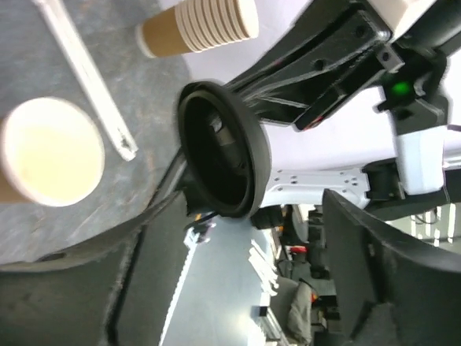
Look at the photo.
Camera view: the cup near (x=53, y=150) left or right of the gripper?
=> left
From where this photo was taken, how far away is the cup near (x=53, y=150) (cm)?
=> 24.4 centimetres
